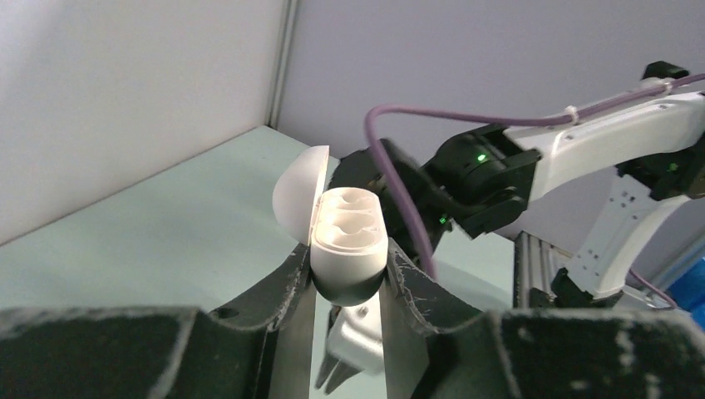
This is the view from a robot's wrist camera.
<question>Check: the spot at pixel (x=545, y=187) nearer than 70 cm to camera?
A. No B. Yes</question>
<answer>B</answer>
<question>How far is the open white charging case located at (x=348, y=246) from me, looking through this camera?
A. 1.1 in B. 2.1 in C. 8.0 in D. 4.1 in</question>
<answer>D</answer>
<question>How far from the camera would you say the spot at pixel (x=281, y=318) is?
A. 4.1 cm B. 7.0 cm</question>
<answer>B</answer>
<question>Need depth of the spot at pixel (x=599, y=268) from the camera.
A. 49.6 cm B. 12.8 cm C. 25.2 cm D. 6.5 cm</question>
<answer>A</answer>
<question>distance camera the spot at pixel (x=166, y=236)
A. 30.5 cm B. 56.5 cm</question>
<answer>B</answer>
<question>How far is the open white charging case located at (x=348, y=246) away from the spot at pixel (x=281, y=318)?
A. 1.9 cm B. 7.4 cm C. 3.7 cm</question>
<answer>C</answer>
